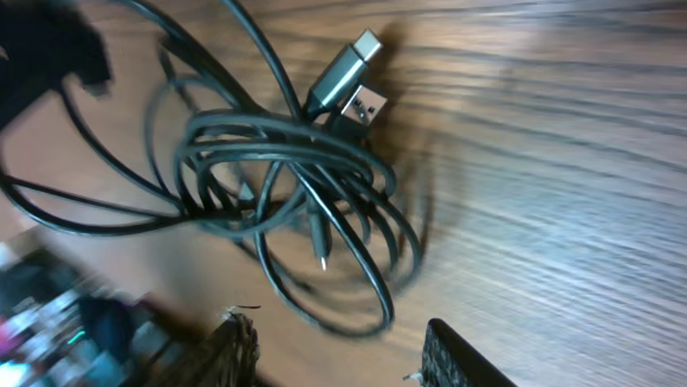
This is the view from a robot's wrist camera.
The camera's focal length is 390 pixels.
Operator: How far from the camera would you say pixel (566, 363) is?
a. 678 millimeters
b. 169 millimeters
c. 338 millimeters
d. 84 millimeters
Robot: b. 169 millimeters
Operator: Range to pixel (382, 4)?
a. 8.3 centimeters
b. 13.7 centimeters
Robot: b. 13.7 centimeters
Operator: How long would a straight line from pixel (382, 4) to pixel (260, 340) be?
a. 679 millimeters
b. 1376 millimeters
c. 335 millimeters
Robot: c. 335 millimeters
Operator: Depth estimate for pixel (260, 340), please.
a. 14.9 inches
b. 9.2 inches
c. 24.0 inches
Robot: a. 14.9 inches
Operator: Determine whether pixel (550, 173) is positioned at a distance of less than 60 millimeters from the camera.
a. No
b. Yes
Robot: a. No
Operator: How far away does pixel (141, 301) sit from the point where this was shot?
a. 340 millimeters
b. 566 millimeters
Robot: b. 566 millimeters
